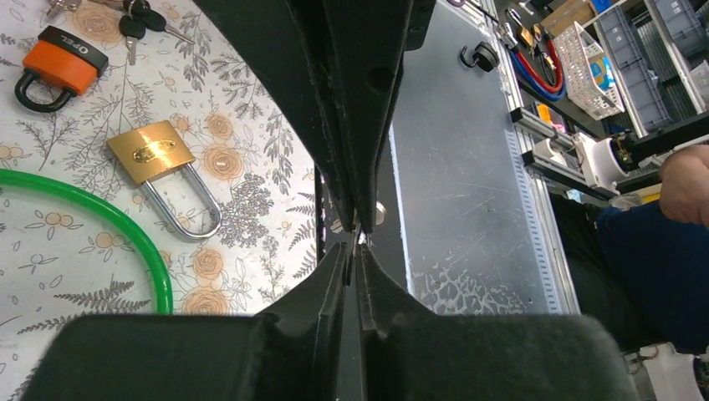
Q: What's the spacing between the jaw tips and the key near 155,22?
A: It's 14.5 inches.
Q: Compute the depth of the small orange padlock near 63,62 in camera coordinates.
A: Close to 11.5 inches.
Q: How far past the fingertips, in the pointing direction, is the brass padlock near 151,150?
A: Roughly 6.2 inches.
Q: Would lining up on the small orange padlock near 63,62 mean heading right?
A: No.
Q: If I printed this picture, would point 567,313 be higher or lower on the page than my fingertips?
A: In the picture, point 567,313 appears lower than the fingertips.
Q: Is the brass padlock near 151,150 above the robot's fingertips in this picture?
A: Yes.
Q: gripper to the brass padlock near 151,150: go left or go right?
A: Confirmed: left.
